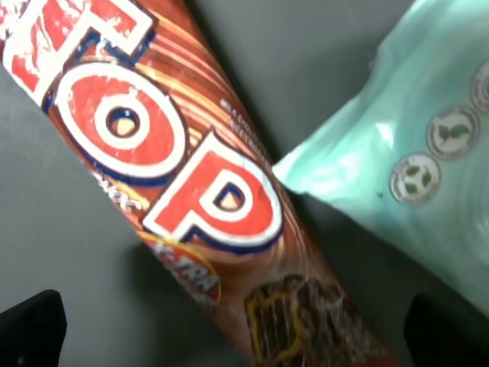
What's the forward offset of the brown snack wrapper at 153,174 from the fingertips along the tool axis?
1.4 cm
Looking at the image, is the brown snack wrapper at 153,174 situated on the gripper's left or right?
Left
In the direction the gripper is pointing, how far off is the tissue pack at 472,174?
1.9 cm
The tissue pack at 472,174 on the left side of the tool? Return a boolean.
False
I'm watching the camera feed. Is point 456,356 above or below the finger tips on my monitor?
Below
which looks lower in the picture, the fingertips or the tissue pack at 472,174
The fingertips
